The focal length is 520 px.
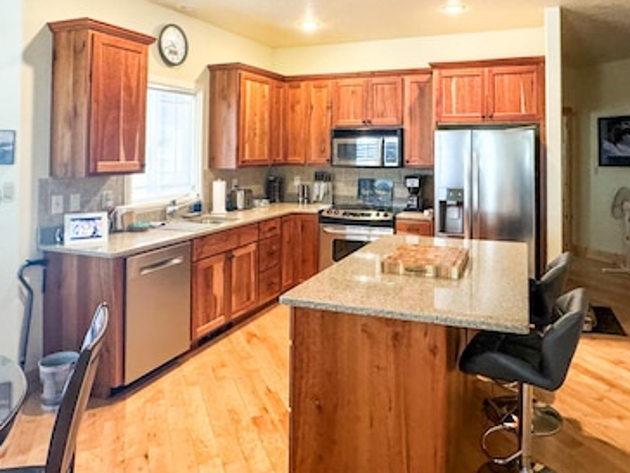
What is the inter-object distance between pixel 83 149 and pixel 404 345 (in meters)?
2.53

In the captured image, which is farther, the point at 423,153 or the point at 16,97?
the point at 423,153

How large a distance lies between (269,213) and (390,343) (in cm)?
328

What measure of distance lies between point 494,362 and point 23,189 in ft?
9.88

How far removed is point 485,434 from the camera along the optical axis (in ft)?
8.50

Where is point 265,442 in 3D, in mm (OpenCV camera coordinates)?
(-249, 1079, 2744)

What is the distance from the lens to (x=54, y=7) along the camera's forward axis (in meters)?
3.56

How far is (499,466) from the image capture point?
2421mm

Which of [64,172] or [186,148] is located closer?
[64,172]

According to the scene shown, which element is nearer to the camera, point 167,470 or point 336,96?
point 167,470

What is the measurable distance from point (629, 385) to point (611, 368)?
286 mm

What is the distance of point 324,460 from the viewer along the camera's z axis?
209 centimetres

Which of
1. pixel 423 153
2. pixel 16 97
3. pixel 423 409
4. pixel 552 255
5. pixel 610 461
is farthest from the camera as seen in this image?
pixel 423 153

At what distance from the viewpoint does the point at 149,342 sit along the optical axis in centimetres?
349

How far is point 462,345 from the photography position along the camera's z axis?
2.64 m

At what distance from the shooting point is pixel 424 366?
6.27 feet

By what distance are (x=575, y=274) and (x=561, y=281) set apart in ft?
13.6

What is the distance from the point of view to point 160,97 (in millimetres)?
4683

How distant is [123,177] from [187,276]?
0.97 m

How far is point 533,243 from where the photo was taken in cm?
437

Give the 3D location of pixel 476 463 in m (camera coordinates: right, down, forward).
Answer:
(0.79, 1.10, 2.46)

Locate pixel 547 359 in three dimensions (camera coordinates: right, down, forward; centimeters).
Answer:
(89, 47, 192)

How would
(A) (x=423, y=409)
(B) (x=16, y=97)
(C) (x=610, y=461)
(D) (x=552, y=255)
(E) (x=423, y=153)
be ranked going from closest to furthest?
1. (A) (x=423, y=409)
2. (C) (x=610, y=461)
3. (B) (x=16, y=97)
4. (D) (x=552, y=255)
5. (E) (x=423, y=153)
